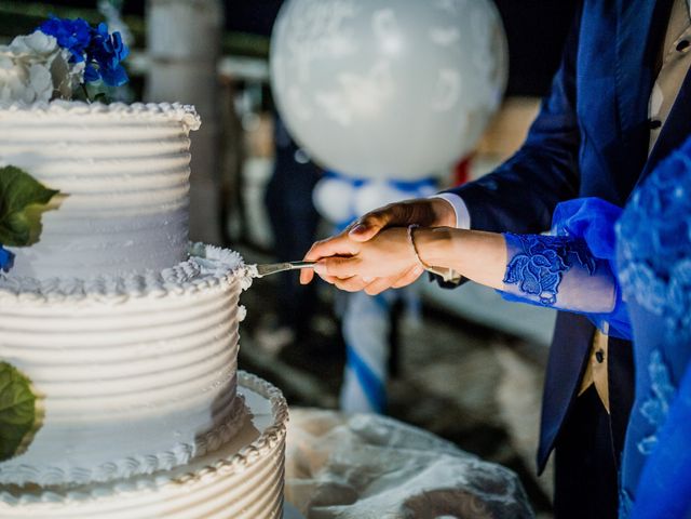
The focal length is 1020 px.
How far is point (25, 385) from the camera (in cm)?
94.6
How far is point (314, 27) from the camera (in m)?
1.664
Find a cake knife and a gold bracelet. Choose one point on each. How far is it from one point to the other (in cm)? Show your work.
Cake knife: pixel (281, 267), depth ≈ 111.9 cm
Gold bracelet: pixel (429, 268), depth ≈ 117.4 cm
Gap across the image ≈ 16.7 cm
Depth gap = 117.4 - 111.9 = 5.5 cm
Total distance = sqrt(gap across the image^2 + depth gap^2) = sqrt(16.7^2 + 5.5^2) = 17.6 cm
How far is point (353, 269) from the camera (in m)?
1.134
